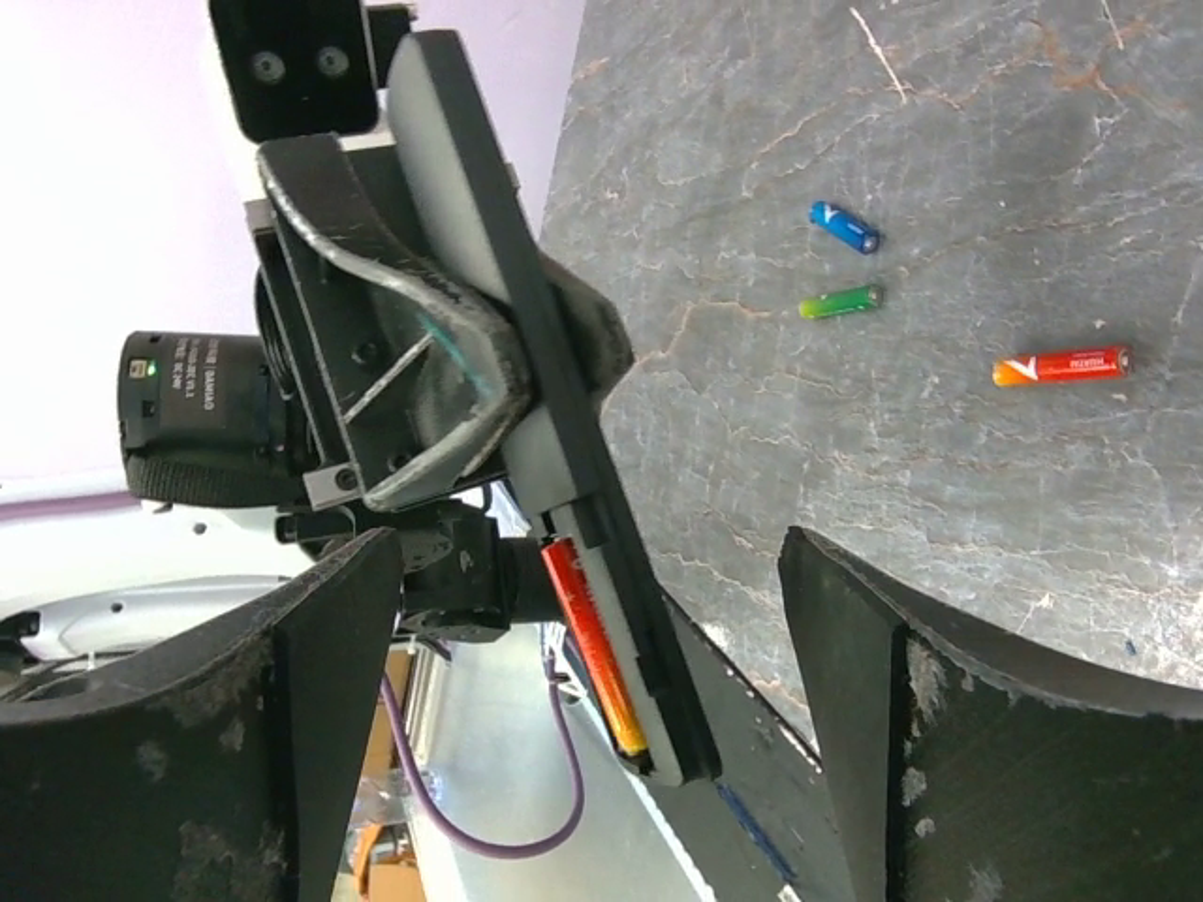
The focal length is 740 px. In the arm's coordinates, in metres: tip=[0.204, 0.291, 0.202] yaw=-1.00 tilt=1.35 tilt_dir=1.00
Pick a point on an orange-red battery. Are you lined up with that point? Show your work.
Orange-red battery: pixel (1096, 361)
Where the gripper would land if lowered straight down: (587, 542)
Error right in the image ≈ 0.013 m
Error up in the image ≈ 0.062 m
Image right, in the arm's axes = (cos(yaw), sin(yaw)) = (cos(-1.00), sin(-1.00)) = (0.540, -0.841)
Image up, in the arm's axes = (-sin(yaw), cos(yaw)) = (0.841, 0.540)
Move = error right · image right + error up · image up = 0.013 · (0.540, -0.841) + 0.062 · (0.841, 0.540) = (0.059, 0.023) m
Goal = tip + move = (0.204, 0.291) + (0.059, 0.023) = (0.263, 0.314) m
Length of the move = √(0.059² + 0.023²) = 0.063 m
Lined up (within 0.02 m)? 0.063 ≥ 0.02, so no
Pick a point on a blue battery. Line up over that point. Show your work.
Blue battery: pixel (829, 217)
Where the gripper would land if lowered straight down: (587, 542)
Error right in the image ≈ -0.090 m (measured parallel to the ground, though from here the point appears right of the landing spot)
Error up in the image ≈ 0.164 m
Image right, in the arm's axes = (cos(yaw), sin(yaw)) = (cos(-1.00), sin(-1.00)) = (0.540, -0.841)
Image up, in the arm's axes = (-sin(yaw), cos(yaw)) = (0.841, 0.540)
Move = error right · image right + error up · image up = -0.090 · (0.540, -0.841) + 0.164 · (0.841, 0.540) = (0.089, 0.164) m
Goal = tip + move = (0.204, 0.291) + (0.089, 0.164) = (0.293, 0.455) m
Length of the move = √(0.089² + 0.164²) = 0.187 m
Already lined up (within 0.02 m)? 0.187 ≥ 0.02, so no
